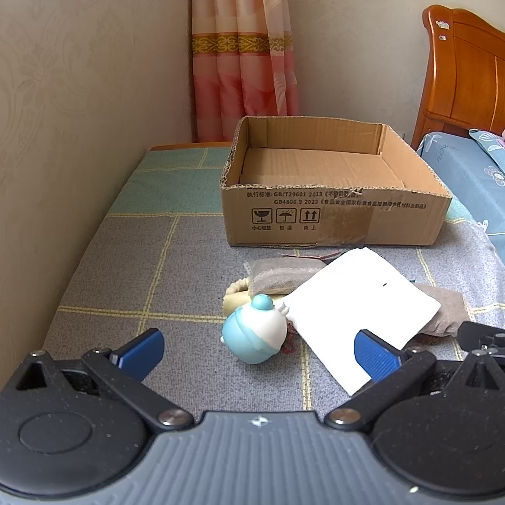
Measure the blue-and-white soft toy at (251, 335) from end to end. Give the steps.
Real span ≈ 5.2 cm
Endpoints: (234, 354), (283, 303)
Span in pixels = √((283 - 234)² + (354 - 303)²) = 71 px
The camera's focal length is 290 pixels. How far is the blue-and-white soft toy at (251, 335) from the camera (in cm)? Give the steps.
Distance from the camera = focal length × real span / span in pixels = 290 × 5.2 / 71 = 21.2 cm
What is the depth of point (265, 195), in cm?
26.8
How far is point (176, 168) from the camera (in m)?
0.449
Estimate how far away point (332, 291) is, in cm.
23.5
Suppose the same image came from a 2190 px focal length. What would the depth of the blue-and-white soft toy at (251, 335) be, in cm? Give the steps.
Distance from the camera = focal length × real span / span in pixels = 2190 × 5.2 / 71 = 160.4 cm
